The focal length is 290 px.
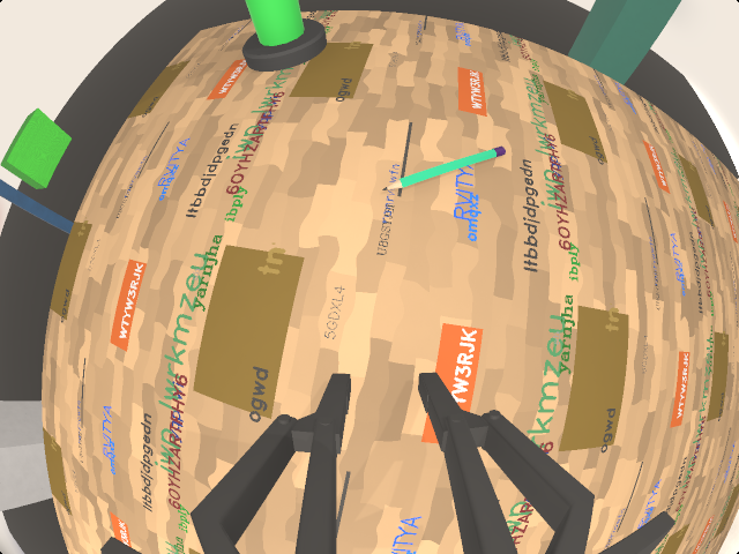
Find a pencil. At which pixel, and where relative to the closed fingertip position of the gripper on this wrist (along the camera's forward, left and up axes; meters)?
(446, 167), offset (0.037, -0.043, 0.126)

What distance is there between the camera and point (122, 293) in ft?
0.550

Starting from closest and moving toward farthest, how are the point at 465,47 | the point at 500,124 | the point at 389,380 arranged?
1. the point at 389,380
2. the point at 500,124
3. the point at 465,47

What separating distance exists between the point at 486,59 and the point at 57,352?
53.5 cm

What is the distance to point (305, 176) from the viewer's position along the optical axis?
18.5cm

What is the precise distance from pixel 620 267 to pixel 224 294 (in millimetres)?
288

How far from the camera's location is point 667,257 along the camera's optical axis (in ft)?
0.535

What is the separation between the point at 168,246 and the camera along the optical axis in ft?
0.577

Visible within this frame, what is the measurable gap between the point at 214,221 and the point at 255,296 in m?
0.067

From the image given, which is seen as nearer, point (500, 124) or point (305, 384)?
point (305, 384)

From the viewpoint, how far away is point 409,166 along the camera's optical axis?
18.5cm

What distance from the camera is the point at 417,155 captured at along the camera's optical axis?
0.614 ft

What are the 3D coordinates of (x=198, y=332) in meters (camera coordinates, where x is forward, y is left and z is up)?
(0.160, 0.111, -0.036)

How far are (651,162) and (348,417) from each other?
15.47 inches

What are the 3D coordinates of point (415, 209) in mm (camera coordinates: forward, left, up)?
(176, -29, 43)

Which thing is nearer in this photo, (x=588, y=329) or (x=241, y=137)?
(x=588, y=329)

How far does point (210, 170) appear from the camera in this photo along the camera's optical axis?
0.191 metres

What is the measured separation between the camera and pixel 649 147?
19.7cm
